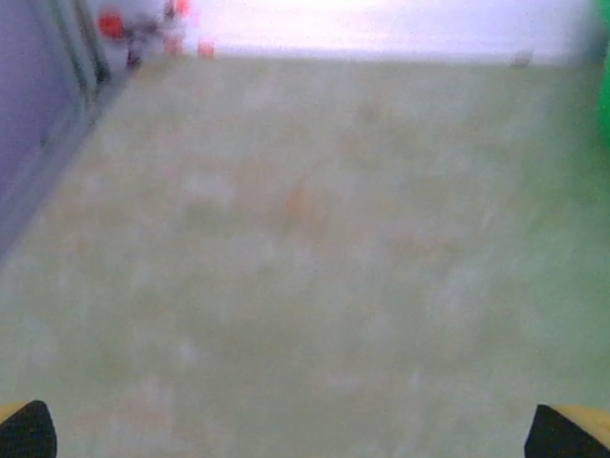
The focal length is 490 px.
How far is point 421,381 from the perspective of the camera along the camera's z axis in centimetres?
23.7

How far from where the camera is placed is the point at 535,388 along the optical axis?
0.233 metres

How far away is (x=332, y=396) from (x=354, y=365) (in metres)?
0.020

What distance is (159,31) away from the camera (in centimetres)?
45.4

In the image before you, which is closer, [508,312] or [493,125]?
[508,312]

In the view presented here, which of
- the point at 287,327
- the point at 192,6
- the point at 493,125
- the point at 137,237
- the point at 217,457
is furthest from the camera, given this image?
the point at 192,6

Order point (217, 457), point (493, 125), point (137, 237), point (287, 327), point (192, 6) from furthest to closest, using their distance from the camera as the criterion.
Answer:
point (192, 6)
point (493, 125)
point (137, 237)
point (287, 327)
point (217, 457)

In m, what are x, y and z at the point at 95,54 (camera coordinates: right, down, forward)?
(-0.202, -0.168, 0.465)

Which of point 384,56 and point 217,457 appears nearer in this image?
point 217,457

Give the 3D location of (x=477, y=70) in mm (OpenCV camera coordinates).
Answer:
(147, -135, 428)

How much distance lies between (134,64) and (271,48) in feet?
0.441

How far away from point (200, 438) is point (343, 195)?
175 millimetres

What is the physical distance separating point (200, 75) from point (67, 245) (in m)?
0.205

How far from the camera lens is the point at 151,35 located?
0.457m

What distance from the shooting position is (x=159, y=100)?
40.8 cm

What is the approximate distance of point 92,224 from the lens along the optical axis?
312 millimetres

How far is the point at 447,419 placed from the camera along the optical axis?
0.224 meters

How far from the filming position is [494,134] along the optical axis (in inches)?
14.42

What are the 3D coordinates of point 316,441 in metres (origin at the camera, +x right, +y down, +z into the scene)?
(0.005, 0.095, 0.217)

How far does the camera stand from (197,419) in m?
0.224

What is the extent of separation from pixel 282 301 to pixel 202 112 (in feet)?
0.640

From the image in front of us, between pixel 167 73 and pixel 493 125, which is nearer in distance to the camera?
pixel 493 125

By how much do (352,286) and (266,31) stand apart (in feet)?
0.903
